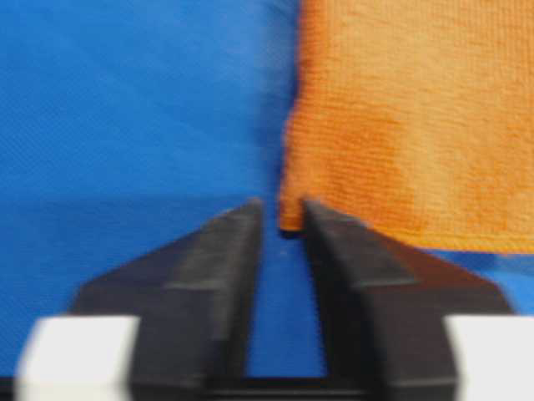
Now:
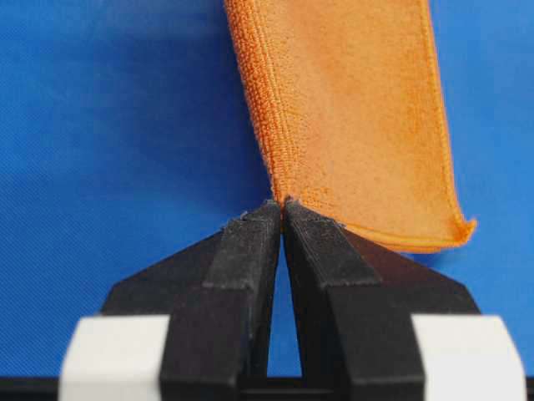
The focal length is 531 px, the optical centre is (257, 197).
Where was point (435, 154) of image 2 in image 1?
out of view
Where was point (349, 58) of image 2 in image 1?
out of view
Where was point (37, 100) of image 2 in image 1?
out of view
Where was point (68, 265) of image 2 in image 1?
out of view
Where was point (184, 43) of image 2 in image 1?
out of view
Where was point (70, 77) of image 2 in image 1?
out of view
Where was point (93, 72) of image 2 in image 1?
out of view
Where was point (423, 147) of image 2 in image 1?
out of view
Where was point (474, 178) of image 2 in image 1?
out of view
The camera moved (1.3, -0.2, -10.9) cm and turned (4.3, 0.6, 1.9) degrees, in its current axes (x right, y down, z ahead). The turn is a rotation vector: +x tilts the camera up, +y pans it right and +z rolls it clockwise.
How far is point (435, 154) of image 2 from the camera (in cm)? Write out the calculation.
Match in image 1: out of view, so can't triangulate
Depth: about 26.4 cm
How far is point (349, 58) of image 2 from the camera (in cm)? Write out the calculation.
Match in image 1: out of view, so can't triangulate
Depth: about 25.8 cm
